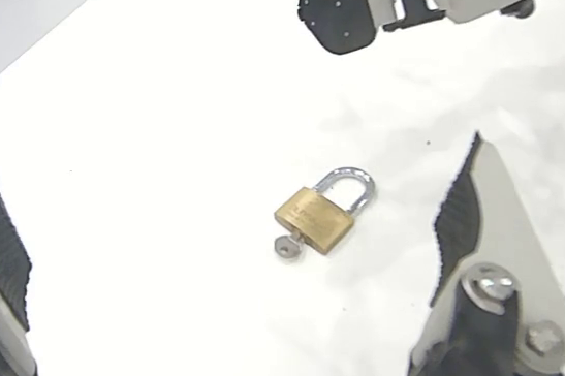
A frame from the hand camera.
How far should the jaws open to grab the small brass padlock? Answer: Somewhere near 1.7 inches.
